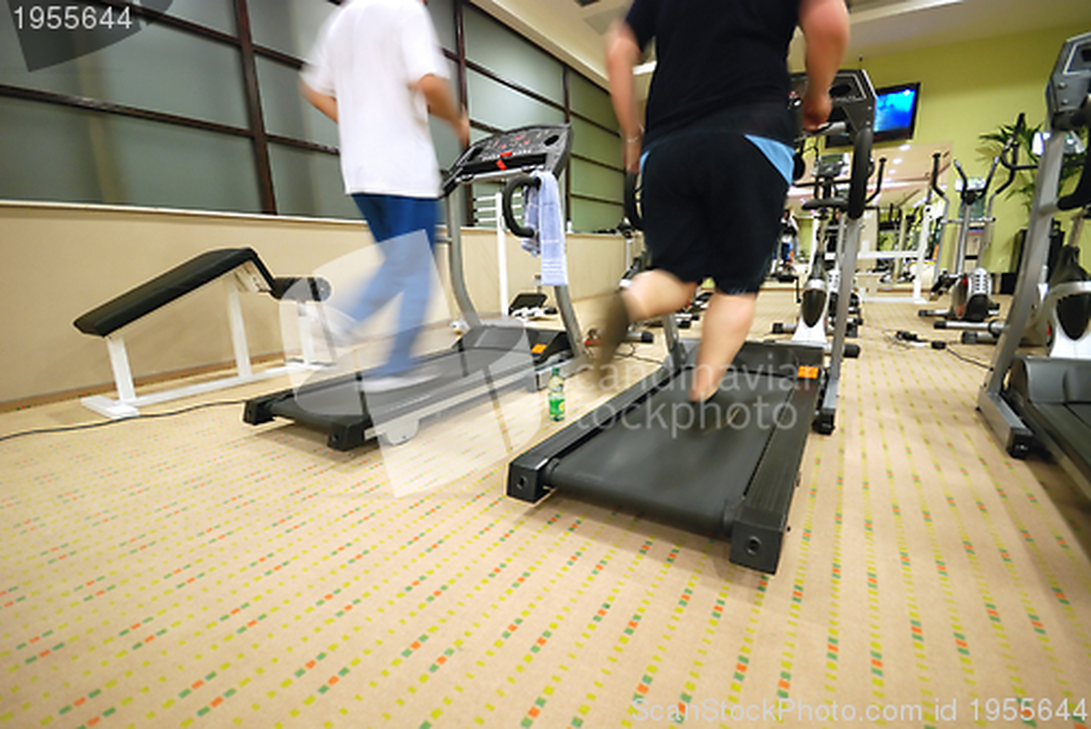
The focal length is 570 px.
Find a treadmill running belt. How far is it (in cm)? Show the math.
Location: (679, 452)
Endpoints: (561, 492), (808, 413)
Apparent span = sqrt((808 - 561)^2 + (492 - 413)^2) = 259 px
Real span ≈ 71.3 cm
Depth = focal length * real span / apparent span = 570 * 71.3 / 259 = 156.9 cm
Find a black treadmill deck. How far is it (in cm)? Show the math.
Location: (396, 404)
Endpoints: (247, 422), (533, 365)
Apparent span = sqrt((533 - 247)^2 + (422 - 365)^2) = 292 px
Real span ≈ 105.9 cm
Depth = focal length * real span / apparent span = 570 * 105.9 / 292 = 206.7 cm
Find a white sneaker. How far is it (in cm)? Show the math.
Location: (396, 380)
Endpoints: (361, 387), (435, 376)
Apparent span = sqrt((435 - 361)^2 + (387 - 376)^2) = 75 px
Real span ≈ 28.7 cm
Depth = focal length * real span / apparent span = 570 * 28.7 / 75 = 218.1 cm
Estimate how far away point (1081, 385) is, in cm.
170.3
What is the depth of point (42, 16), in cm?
260.6
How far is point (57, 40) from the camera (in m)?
2.636
